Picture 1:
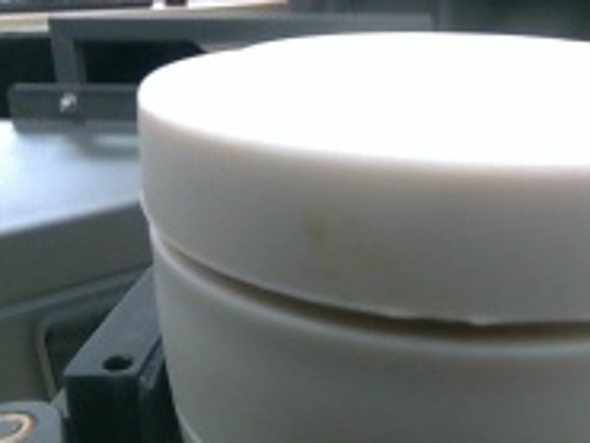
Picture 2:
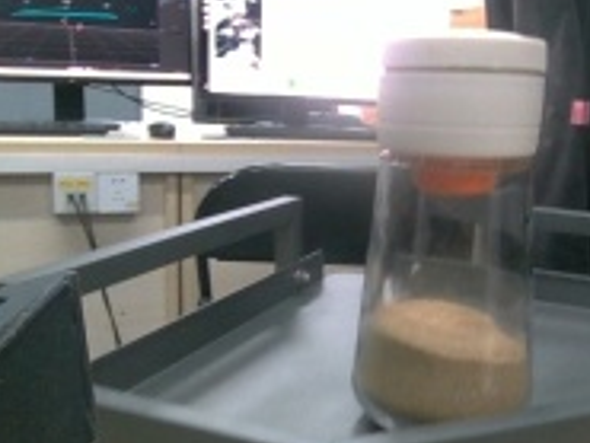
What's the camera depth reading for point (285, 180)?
About 1114 millimeters.
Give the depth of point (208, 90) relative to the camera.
It's about 1856 millimeters away.
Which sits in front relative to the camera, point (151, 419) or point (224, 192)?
Point (151, 419) is in front.
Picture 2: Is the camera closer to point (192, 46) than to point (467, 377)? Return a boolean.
false
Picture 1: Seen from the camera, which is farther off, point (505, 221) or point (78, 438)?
Point (78, 438), I'd say.
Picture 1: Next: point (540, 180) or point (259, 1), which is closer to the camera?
It's point (540, 180).
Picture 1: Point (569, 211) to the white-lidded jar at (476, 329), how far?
Around 11 millimeters.
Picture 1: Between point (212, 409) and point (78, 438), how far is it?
The distance is about 21 millimeters.
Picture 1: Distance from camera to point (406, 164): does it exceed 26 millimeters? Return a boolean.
true
